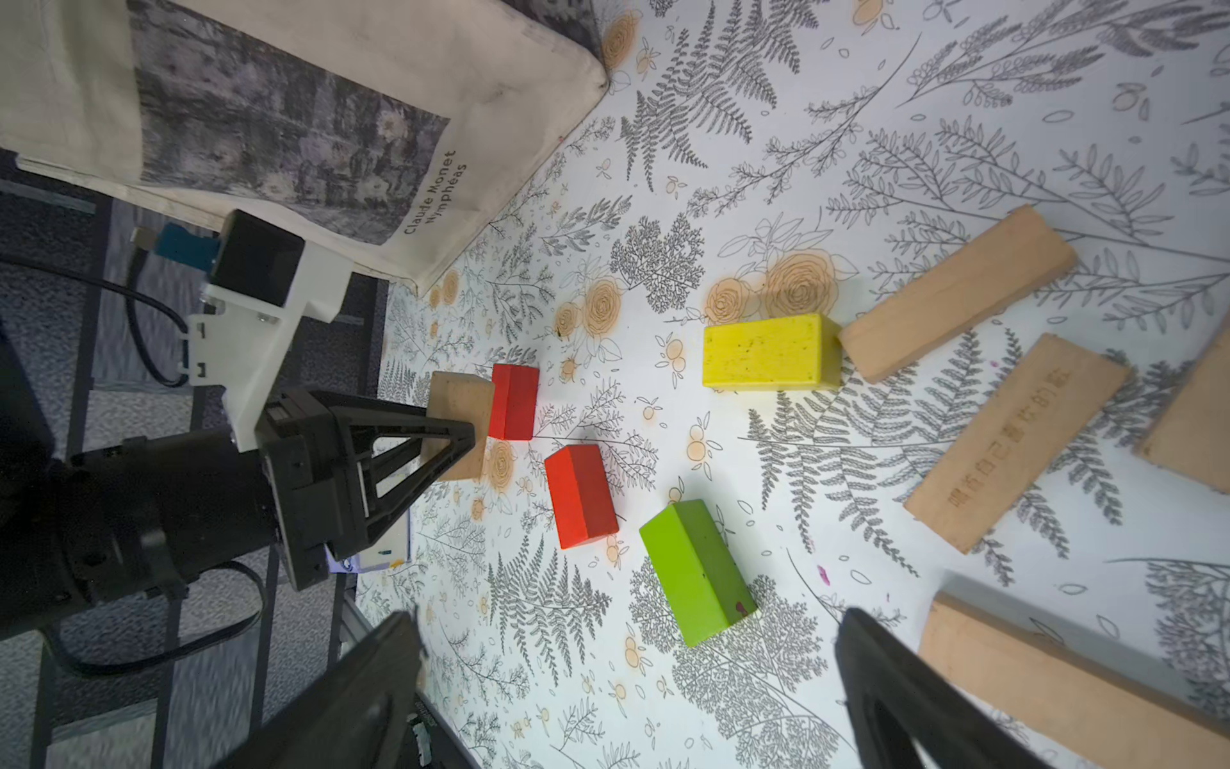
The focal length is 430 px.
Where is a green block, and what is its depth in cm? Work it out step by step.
Pixel: (706, 591)
Opposite edges: (662, 585), (729, 552)
Size in pixels = sqrt((729 - 662)^2 + (585 - 552)^2) = 75 px
True size ≈ 3.9 cm
Depth = focal length * true size / size in pixels = 430 * 3.9 / 75 = 22.4 cm
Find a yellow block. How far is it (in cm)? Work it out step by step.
Pixel: (783, 354)
Opposite edges: (704, 353), (840, 350)
Size in pixels = sqrt((840 - 704)^2 + (353 - 350)^2) = 136 px
True size ≈ 6.3 cm
Depth = focal length * true size / size in pixels = 430 * 6.3 / 136 = 19.9 cm
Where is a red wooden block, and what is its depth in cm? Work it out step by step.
Pixel: (578, 487)
Opposite edges: (551, 500), (609, 487)
Size in pixels = sqrt((609 - 551)^2 + (500 - 487)^2) = 59 px
True size ≈ 4.0 cm
Depth = focal length * true size / size in pixels = 430 * 4.0 / 59 = 29.2 cm
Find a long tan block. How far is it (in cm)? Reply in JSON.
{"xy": [1018, 254], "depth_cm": 15.7}
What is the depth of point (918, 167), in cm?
19.3
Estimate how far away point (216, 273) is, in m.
0.178
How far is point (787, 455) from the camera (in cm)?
22.1
